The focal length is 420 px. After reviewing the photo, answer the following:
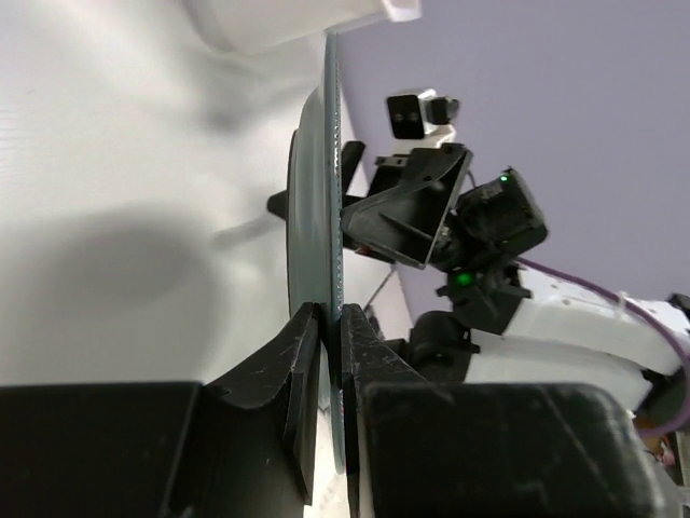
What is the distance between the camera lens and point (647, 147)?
64.1 centimetres

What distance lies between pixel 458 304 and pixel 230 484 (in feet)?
1.267

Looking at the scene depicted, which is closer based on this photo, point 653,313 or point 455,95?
point 653,313

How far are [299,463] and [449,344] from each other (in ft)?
1.410

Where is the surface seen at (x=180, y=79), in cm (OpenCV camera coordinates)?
(-13.4, -14.8, 33.5)

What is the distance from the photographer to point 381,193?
0.968 feet

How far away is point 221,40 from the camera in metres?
0.378

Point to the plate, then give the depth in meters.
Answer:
(313,194), 0.142 meters

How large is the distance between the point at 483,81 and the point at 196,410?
2.497 ft

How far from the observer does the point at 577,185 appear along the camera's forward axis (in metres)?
0.687

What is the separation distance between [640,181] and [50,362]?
0.777 metres

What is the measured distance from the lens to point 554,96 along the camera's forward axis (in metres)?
0.664

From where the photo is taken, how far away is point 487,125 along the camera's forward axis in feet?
2.313

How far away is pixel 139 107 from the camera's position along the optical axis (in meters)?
0.289

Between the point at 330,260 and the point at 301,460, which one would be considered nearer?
the point at 301,460

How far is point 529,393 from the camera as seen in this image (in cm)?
3.4

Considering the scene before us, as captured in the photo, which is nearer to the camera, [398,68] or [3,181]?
[3,181]

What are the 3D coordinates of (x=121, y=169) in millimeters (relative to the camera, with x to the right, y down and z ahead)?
(-143, -60, 264)
